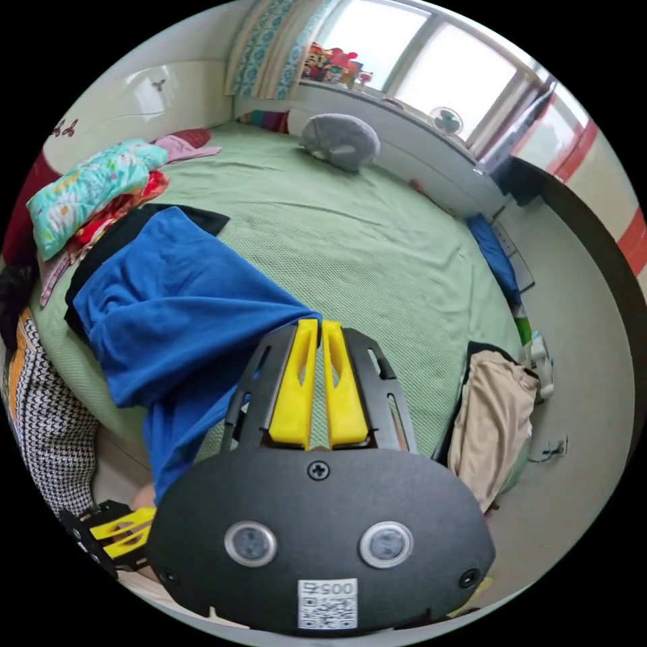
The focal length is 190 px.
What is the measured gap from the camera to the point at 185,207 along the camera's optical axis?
30.6 centimetres

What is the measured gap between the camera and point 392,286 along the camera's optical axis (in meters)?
0.428

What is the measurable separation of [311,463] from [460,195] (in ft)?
5.155

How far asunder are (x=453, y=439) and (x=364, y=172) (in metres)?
1.173

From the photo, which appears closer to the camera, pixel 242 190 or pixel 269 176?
pixel 242 190

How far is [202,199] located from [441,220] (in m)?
1.094

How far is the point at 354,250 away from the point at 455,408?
1.416 feet

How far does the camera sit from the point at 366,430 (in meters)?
0.061

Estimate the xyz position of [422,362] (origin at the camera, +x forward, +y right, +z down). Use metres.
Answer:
(0.357, 0.200, 0.072)

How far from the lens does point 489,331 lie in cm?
50.8

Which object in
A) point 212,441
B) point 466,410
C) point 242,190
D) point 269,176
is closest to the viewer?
point 212,441

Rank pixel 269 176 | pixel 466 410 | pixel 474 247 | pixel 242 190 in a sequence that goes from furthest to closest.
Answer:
pixel 474 247 → pixel 269 176 → pixel 242 190 → pixel 466 410

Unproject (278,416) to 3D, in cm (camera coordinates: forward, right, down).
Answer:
(6.5, -1.8, 3.4)

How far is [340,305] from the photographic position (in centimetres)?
36.4

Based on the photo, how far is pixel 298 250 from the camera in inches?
15.40

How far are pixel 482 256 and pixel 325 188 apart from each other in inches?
36.98

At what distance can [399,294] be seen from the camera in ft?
1.390

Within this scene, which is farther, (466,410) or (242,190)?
(242,190)

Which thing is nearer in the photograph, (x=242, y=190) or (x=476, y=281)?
(x=242, y=190)

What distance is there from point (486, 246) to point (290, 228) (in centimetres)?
116.4

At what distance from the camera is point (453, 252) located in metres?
0.656

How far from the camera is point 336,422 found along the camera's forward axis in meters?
0.064

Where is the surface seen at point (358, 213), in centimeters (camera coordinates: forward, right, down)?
(55.0, 10.7, -37.6)
